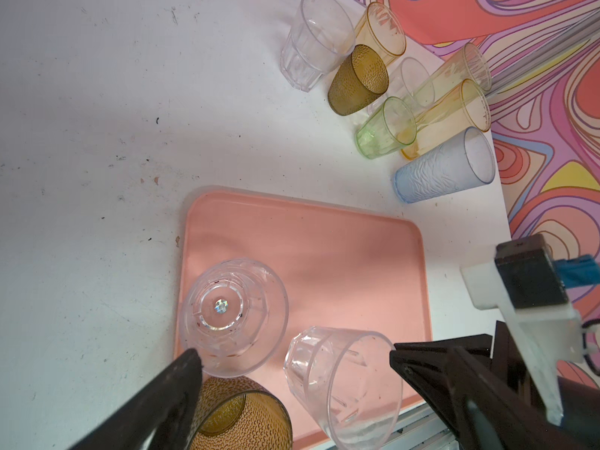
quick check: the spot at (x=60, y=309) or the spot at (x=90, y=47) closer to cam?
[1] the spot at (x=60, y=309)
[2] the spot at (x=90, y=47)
1
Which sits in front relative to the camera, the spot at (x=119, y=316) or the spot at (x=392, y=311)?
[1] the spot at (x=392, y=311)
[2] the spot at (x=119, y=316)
2
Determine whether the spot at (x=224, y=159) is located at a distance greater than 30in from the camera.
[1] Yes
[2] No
2
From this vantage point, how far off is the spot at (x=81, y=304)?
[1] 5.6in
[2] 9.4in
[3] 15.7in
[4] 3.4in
2
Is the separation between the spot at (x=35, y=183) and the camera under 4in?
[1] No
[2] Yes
1
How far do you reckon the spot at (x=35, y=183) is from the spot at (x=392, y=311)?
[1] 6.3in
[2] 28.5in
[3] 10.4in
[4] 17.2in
4
